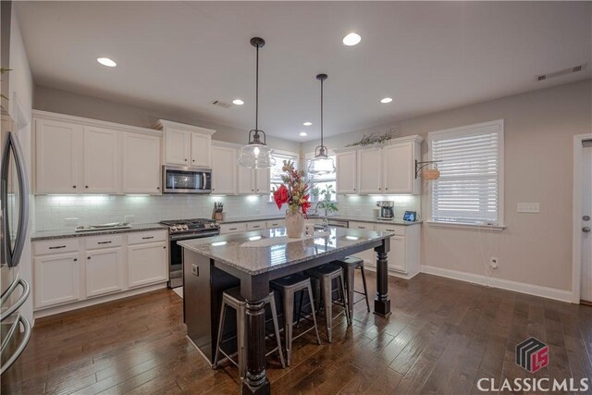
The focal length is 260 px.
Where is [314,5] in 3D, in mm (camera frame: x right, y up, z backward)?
(143, 1455, -1935)

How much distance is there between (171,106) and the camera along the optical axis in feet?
13.3

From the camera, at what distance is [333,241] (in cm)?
256

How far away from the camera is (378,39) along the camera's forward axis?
92.7 inches

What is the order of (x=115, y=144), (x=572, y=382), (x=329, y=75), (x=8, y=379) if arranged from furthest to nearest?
(x=115, y=144)
(x=329, y=75)
(x=572, y=382)
(x=8, y=379)

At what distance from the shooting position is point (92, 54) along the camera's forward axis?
2578mm

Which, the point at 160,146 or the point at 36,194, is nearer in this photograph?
the point at 36,194

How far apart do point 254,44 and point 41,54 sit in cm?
218

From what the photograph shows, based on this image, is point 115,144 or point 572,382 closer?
point 572,382

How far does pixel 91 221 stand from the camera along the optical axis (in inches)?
143

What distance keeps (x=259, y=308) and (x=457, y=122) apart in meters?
4.25

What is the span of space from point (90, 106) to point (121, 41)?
181 cm

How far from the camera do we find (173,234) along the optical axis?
380 centimetres

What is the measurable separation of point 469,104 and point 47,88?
19.7 ft

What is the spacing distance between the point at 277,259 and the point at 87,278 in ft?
9.09

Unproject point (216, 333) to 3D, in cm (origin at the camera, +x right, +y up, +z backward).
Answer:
(-66, -113, -212)

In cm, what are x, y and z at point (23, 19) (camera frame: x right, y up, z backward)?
(-222, 145, -209)

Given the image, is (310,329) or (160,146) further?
(160,146)

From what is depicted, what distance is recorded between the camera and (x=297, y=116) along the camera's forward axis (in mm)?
4516

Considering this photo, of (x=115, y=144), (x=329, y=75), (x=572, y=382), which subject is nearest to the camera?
(x=572, y=382)

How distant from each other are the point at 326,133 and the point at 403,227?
271cm

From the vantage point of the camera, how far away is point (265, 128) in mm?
5312

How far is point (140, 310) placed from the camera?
3.11 m
